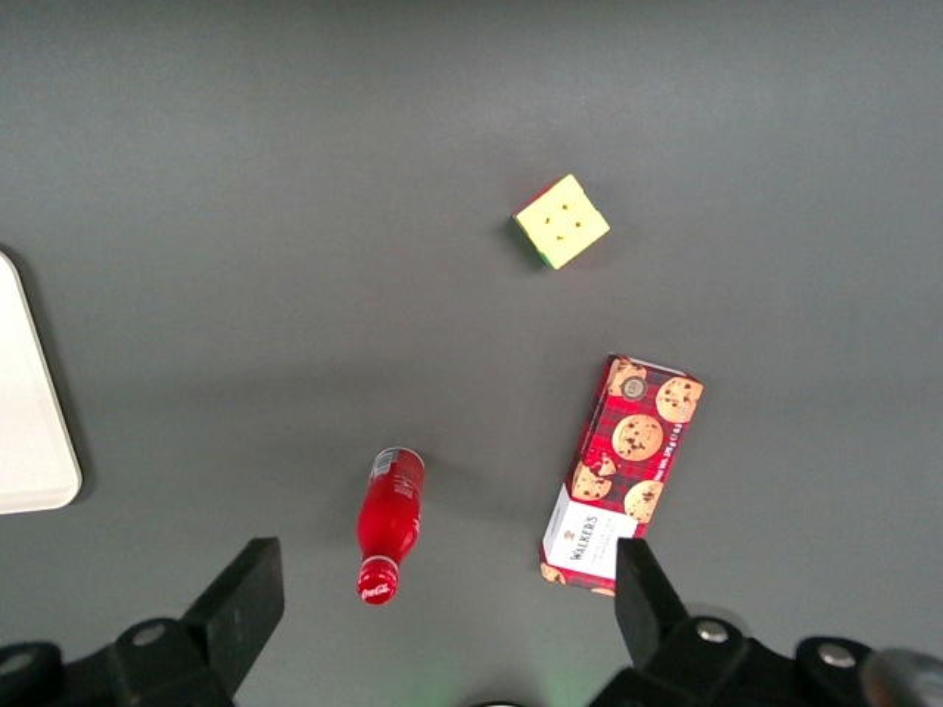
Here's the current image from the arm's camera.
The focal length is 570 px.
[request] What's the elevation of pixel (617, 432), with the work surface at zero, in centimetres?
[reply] Approximately 3.8 cm.
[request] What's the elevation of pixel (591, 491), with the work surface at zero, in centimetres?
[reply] Approximately 3.7 cm.
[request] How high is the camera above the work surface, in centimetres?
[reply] Approximately 53.3 cm.
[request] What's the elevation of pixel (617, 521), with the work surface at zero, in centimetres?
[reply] Approximately 3.9 cm.
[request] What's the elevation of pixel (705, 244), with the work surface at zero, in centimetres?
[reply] Approximately 0.0 cm.
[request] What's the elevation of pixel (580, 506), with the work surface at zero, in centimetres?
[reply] Approximately 3.7 cm.
